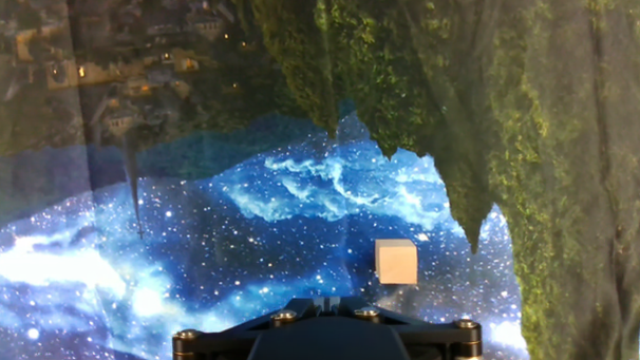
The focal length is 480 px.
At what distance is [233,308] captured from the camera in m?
0.405

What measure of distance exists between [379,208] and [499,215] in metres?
0.101

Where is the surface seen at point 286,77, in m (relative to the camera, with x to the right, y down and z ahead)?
(-0.027, -0.083, 0.389)

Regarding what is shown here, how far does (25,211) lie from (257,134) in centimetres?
20.0

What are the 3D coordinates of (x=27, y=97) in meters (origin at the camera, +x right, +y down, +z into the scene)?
(-0.235, -0.066, 0.390)

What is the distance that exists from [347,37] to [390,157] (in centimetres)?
10.4

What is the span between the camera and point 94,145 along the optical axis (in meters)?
0.393

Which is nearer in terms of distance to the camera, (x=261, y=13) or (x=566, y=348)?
(x=261, y=13)

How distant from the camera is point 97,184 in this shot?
0.396m

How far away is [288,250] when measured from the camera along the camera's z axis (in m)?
0.400

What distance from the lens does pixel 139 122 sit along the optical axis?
0.392m

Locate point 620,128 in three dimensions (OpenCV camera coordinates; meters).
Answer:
(0.250, -0.043, 0.393)

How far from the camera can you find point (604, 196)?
0.398 meters

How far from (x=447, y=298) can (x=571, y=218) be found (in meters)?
0.125

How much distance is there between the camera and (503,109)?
0.391m

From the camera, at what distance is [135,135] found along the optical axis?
0.393 metres

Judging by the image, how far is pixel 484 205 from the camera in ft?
1.306

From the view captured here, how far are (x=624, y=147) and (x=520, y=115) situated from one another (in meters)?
0.093

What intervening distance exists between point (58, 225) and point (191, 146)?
0.128m
